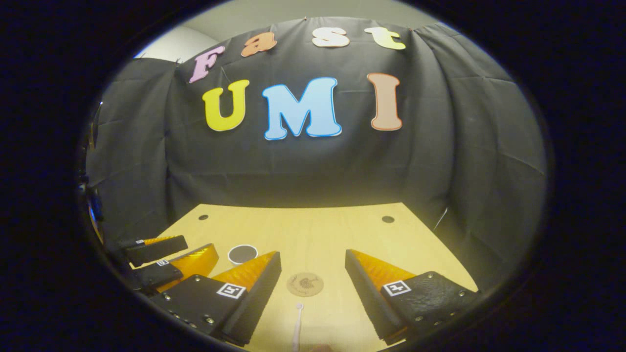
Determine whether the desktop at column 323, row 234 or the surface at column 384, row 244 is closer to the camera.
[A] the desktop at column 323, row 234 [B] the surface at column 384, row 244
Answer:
[B] the surface at column 384, row 244
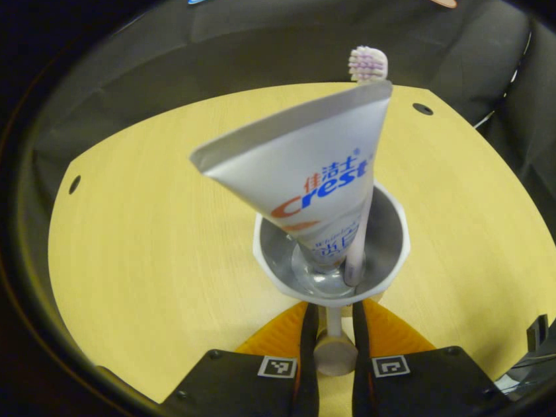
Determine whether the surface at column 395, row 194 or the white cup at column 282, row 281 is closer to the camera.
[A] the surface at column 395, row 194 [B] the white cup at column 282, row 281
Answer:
[B] the white cup at column 282, row 281
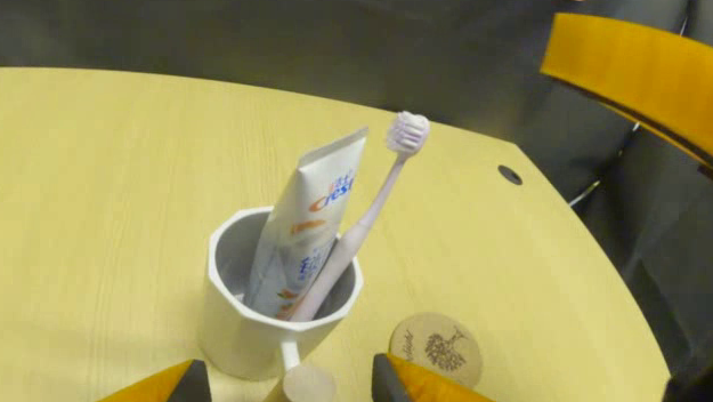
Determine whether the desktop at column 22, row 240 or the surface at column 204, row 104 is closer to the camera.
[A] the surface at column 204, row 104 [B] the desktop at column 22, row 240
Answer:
[B] the desktop at column 22, row 240
